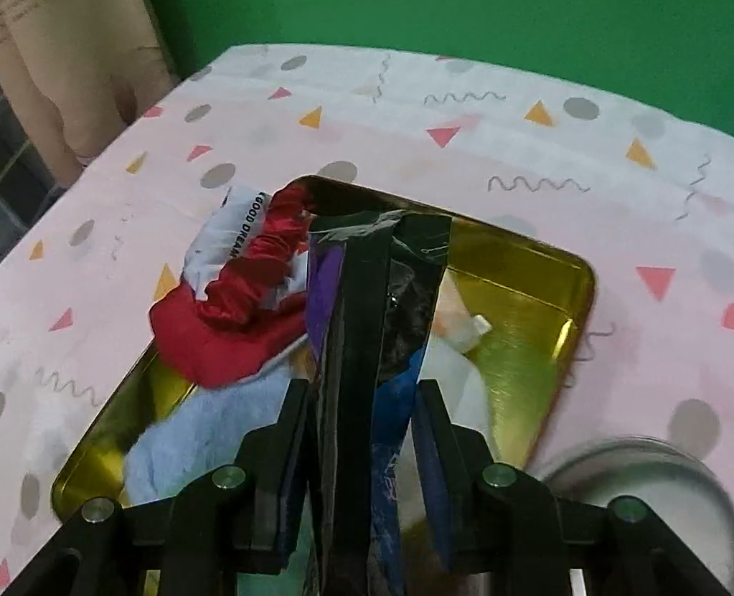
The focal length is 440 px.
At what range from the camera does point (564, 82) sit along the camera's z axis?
331 mm

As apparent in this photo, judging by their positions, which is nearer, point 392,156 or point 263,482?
point 263,482

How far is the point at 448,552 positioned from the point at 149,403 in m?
0.190

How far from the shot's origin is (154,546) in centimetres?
6.6

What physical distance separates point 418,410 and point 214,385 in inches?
4.12

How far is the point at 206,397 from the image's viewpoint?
0.583ft

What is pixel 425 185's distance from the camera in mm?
293

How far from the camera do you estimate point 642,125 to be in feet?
0.931

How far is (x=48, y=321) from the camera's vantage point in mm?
295

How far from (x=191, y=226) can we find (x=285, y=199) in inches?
4.90

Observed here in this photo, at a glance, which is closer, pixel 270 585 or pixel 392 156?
pixel 270 585

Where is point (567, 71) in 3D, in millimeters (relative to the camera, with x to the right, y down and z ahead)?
(180, -199, 327)

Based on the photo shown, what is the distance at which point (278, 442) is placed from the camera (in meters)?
0.091

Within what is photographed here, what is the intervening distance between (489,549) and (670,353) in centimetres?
18.7

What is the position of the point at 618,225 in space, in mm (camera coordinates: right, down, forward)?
(157, -44, 242)

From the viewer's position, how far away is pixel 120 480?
20.2 centimetres

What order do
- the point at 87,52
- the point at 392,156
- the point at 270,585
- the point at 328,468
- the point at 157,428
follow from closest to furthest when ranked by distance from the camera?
the point at 328,468 → the point at 270,585 → the point at 157,428 → the point at 392,156 → the point at 87,52

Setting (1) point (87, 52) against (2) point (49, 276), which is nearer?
(2) point (49, 276)

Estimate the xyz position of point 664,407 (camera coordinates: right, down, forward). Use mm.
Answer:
(147, 55, 179)

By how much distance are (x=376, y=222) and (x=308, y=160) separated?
8.83 inches

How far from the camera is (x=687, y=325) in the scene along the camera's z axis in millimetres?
197

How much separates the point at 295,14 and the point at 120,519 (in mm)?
546

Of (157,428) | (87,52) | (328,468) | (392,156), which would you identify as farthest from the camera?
(87,52)
